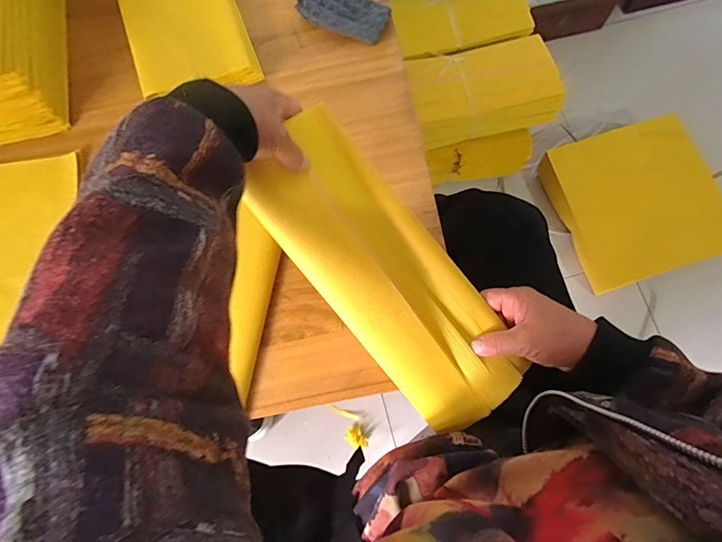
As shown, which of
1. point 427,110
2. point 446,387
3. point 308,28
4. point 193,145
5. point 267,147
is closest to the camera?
point 193,145

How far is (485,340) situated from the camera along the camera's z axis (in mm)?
380

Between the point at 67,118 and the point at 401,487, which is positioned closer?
the point at 401,487

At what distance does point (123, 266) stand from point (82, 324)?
3.0 cm

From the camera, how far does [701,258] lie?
78.5cm

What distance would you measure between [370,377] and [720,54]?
4.395 ft

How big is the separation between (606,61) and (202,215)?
1.255 metres

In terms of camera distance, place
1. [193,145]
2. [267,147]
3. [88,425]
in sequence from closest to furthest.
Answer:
[88,425], [193,145], [267,147]

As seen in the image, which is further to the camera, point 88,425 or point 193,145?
point 193,145

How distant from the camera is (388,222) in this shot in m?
0.392

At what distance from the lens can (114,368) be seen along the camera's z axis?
17.5cm

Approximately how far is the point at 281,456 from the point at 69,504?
2.373 feet

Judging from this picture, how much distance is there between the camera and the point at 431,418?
39.8 centimetres

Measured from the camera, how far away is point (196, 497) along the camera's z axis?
0.159 metres

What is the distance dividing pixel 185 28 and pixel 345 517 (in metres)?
0.542

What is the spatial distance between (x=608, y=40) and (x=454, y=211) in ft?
2.981

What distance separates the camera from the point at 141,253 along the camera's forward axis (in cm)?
20.2

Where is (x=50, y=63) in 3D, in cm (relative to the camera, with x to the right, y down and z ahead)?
(-35.1, -23.7, 49.7)

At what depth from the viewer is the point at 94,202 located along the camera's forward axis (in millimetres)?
207

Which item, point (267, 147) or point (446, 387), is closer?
point (267, 147)

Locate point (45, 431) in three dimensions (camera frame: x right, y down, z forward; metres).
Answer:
(-0.107, 0.055, 0.150)

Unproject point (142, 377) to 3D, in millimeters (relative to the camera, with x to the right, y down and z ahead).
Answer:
(-91, 44, 180)

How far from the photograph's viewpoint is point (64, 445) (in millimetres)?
147
